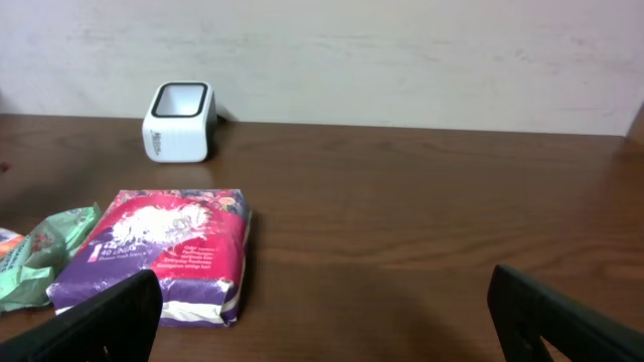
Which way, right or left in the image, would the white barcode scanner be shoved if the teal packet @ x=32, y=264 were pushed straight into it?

right

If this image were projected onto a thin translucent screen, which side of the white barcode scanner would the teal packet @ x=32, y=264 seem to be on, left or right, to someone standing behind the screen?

right

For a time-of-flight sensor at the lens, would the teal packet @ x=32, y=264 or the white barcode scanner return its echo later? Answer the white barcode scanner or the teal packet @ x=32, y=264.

the white barcode scanner

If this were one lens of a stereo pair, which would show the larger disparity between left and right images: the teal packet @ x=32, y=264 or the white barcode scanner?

the teal packet

